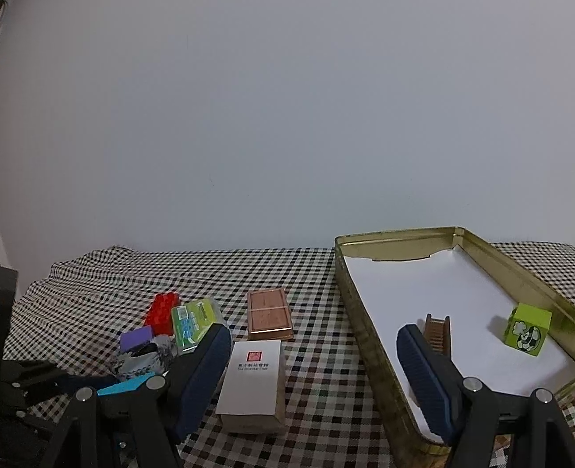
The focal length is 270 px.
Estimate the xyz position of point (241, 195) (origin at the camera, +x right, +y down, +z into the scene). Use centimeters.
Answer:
(-8.0, -6.7, 47.1)

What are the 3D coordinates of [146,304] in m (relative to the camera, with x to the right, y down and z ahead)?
(-0.216, 0.102, 0.363)

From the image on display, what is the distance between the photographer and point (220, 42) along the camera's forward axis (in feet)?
1.224

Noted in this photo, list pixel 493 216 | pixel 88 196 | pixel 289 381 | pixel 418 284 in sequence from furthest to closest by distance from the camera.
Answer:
pixel 88 196 > pixel 493 216 > pixel 418 284 > pixel 289 381

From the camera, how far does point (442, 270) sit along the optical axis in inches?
13.12

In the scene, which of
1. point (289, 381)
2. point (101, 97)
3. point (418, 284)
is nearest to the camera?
point (289, 381)

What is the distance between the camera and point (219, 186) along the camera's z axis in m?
0.474

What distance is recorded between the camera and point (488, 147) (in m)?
0.345

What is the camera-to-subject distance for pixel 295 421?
0.174 m

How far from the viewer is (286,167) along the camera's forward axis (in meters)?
0.437

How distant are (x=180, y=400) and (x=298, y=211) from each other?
40.8 cm

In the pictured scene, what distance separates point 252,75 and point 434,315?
432 millimetres

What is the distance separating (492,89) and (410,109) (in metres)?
0.158

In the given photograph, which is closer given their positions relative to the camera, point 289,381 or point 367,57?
point 289,381

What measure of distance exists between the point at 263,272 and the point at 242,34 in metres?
0.398

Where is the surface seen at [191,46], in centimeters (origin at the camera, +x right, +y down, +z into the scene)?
(-17.8, -33.7, 38.2)

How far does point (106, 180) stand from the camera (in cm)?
52.2

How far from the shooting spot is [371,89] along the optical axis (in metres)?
0.361

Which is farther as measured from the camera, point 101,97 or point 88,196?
point 88,196

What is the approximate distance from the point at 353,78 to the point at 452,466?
441 mm

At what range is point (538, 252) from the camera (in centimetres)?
34.1

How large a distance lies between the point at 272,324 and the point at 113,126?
1.743ft

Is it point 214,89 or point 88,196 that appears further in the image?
point 88,196
